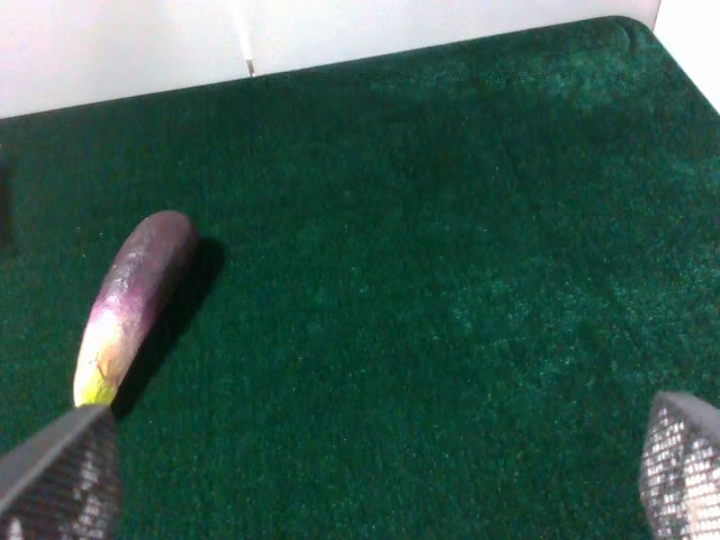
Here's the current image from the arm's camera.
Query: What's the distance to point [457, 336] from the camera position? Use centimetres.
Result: around 43.8 centimeters
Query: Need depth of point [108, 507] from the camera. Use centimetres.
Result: around 10.2 centimeters
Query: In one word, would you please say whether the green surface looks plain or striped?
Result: Plain
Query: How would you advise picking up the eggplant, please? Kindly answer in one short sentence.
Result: Please grip it gently across its narrow width near the middle, so it isn't bruised.
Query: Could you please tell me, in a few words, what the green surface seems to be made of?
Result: Soft, short-pile fabric
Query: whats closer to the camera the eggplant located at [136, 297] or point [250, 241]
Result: the eggplant located at [136, 297]
